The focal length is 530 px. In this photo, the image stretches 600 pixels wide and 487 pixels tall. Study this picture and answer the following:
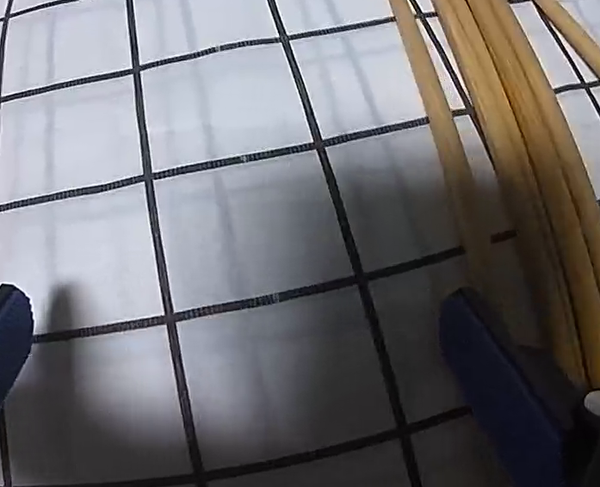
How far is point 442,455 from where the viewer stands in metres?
0.12

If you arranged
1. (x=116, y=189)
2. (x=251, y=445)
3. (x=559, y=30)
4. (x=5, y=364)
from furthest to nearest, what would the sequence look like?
1. (x=559, y=30)
2. (x=116, y=189)
3. (x=251, y=445)
4. (x=5, y=364)

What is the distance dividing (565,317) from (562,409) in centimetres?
5.8

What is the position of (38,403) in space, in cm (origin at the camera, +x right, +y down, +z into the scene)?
(-6.3, 4.3, 11.5)

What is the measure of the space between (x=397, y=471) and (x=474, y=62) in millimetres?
119

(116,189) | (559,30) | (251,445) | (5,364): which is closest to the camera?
(5,364)

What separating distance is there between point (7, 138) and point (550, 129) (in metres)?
0.17

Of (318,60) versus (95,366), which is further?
(318,60)

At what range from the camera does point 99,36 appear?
0.15 metres

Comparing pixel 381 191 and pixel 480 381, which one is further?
pixel 381 191

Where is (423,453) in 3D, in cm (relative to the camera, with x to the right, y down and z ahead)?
(3.0, 5.1, 11.6)

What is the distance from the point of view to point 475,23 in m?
0.16

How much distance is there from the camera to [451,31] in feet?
0.51

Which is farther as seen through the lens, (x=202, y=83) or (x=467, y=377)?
(x=202, y=83)

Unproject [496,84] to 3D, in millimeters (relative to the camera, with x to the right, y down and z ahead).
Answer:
(61, -46, 149)

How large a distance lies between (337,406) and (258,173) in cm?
6.4

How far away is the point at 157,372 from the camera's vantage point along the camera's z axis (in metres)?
0.12

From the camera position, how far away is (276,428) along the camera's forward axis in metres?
0.12

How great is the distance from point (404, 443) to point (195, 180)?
0.09m

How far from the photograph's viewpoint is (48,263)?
12.8 centimetres

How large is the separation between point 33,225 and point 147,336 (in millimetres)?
46

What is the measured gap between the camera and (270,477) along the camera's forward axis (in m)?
0.11

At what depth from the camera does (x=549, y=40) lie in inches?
6.27
